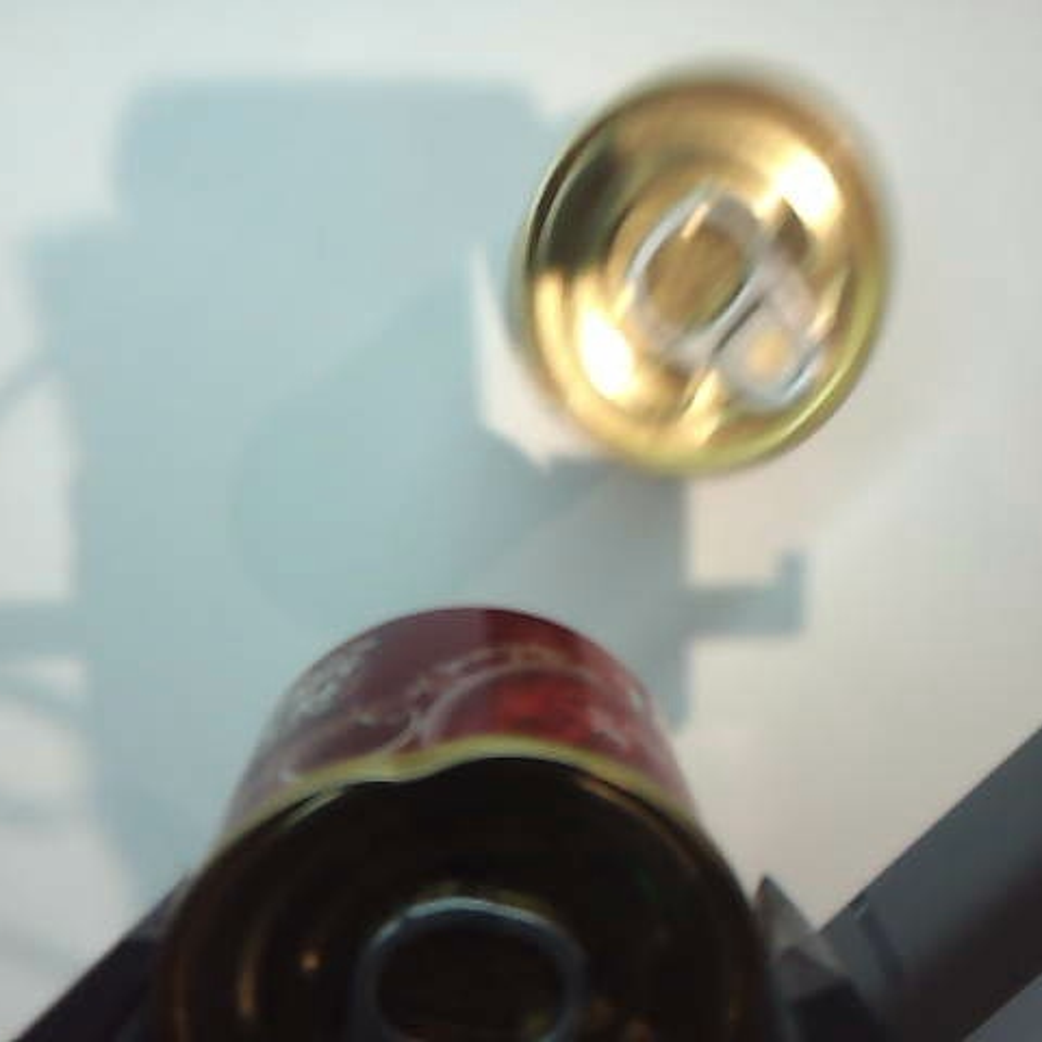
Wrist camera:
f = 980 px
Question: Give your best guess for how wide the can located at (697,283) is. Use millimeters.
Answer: 53 millimeters

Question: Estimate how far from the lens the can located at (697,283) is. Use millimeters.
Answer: 142 millimeters

